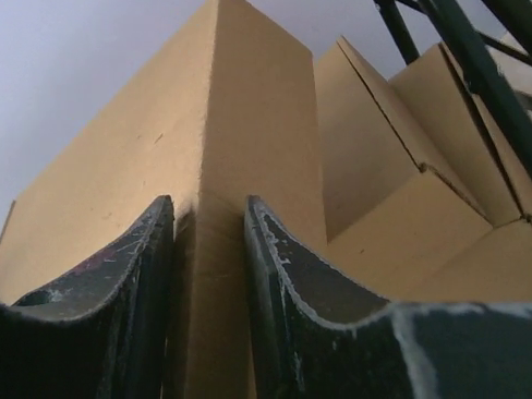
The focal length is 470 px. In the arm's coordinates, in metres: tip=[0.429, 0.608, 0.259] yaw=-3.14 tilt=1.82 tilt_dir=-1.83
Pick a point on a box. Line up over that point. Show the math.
Box: at (201, 136)
Where the gripper would land: (210, 205)
Offset right in the image ≈ 0.012 m
Offset up in the image ≈ 0.008 m
Image right, in the arm's axes = (cos(yaw), sin(yaw)) = (cos(-3.14), sin(-3.14)) = (-1.000, -0.002)
Image up, in the arm's axes = (-sin(yaw), cos(yaw)) = (0.002, -1.000)
Move = offset right × image right + offset up × image up = 0.012 × (-1.000, -0.002) + 0.008 × (0.002, -1.000) = (-0.012, -0.008) m
Goal = tip + move = (0.429, 0.608) + (-0.012, -0.008) = (0.417, 0.600) m
Length of the move = √((-0.012)² + (-0.008)²) = 0.014 m
Lined up already (within 0.02 m)? 0.014 < 0.02, so yes
